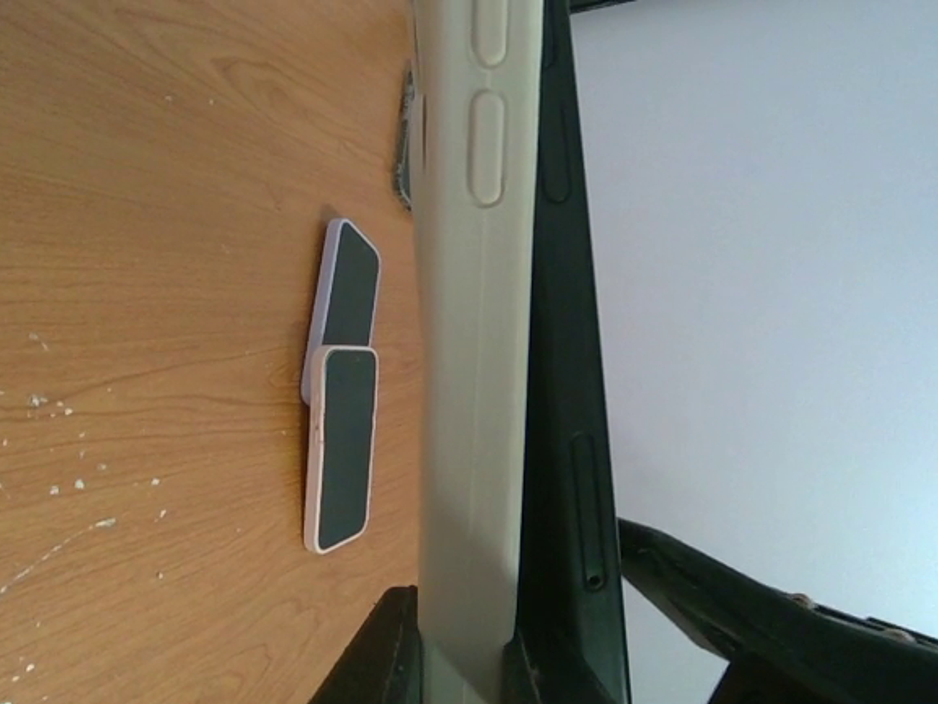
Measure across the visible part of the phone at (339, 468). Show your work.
Actual span ~ 15.0 cm
Endpoints: (336, 546), (345, 346)
Span in the image = sqrt((345 - 336)**2 + (546 - 346)**2) = 200 px
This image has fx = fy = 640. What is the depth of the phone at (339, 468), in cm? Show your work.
Distance from the camera = focal length * actual span / span in the image = 640 * 15.0 / 200 = 48.0 cm
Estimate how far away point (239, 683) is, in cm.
38.9
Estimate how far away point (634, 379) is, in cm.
70.7
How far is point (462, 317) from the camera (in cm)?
6.9
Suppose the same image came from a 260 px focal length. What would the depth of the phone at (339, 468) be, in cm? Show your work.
Distance from the camera = focal length * actual span / span in the image = 260 * 15.0 / 200 = 19.5 cm
